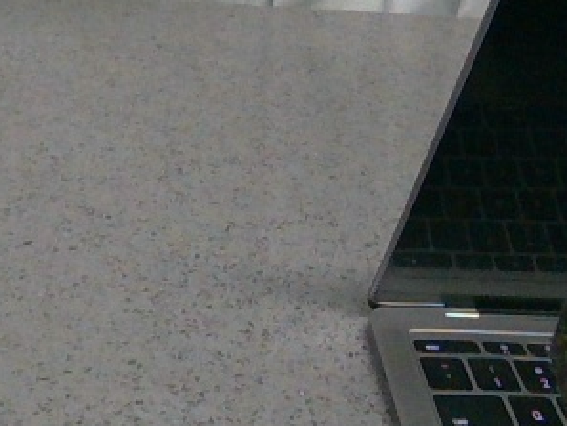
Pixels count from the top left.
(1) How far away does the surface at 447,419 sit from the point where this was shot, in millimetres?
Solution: 303 millimetres
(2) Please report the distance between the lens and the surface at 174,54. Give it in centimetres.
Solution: 54 centimetres
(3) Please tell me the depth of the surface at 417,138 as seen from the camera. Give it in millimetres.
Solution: 492 millimetres
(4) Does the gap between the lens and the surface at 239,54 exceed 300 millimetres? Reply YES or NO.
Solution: YES
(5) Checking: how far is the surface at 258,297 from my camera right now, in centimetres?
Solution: 35 centimetres
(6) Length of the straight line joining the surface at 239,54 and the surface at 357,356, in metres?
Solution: 0.29 metres
